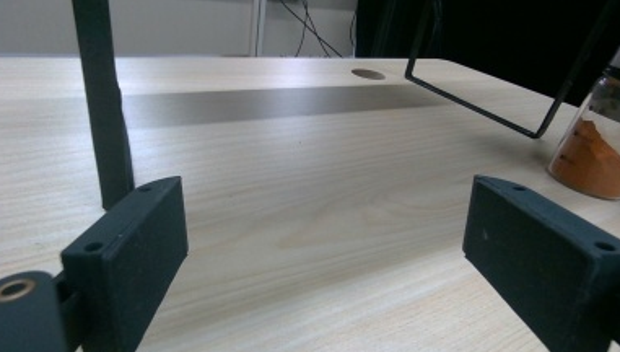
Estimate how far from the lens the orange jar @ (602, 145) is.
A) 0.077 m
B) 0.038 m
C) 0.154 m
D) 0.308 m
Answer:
D)
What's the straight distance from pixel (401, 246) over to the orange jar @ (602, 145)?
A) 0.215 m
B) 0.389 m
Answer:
A)
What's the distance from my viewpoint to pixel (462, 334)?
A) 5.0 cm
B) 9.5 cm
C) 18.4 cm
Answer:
C)
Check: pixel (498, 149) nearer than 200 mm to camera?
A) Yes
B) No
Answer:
B)
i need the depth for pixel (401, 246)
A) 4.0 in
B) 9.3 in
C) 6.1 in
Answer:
B)
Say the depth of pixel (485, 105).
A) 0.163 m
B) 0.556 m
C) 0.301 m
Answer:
B)
